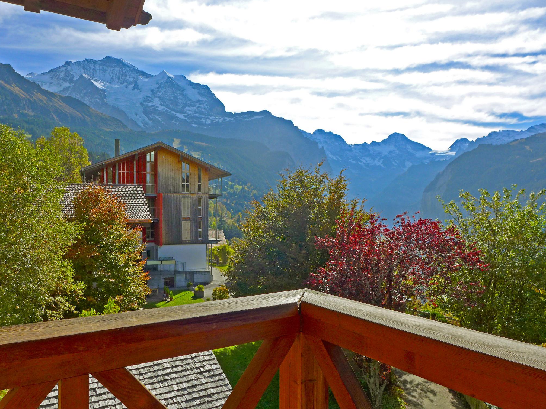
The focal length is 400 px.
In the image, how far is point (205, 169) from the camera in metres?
32.6

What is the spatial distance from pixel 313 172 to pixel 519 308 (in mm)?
9249

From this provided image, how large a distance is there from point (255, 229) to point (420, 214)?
7.32 meters

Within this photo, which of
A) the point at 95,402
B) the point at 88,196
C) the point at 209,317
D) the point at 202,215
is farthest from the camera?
the point at 202,215

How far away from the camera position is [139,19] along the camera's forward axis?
2150mm

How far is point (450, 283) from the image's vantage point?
12.0 metres

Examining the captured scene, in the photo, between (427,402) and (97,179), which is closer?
(427,402)

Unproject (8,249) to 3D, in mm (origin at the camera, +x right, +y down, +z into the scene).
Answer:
(-7097, 1205, 10640)

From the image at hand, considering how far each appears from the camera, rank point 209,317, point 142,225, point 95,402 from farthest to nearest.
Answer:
point 142,225 → point 95,402 → point 209,317

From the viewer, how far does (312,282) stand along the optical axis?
11508 mm

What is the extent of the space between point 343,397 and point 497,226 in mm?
13371

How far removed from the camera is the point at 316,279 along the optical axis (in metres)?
11.8

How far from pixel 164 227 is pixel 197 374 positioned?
2324 centimetres

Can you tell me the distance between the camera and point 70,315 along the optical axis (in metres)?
14.7

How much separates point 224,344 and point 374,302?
373 inches

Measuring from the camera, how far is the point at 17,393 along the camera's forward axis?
2.95 ft

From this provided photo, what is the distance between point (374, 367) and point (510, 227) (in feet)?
20.6

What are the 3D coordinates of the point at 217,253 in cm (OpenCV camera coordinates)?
(-694, 618, 4972)

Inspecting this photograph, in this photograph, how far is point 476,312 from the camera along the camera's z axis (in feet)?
39.6

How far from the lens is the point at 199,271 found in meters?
29.3

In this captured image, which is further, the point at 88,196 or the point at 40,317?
the point at 88,196

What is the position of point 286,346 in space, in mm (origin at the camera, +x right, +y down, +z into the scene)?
(46, 468, 1306)

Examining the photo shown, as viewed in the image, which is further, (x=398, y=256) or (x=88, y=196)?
(x=88, y=196)
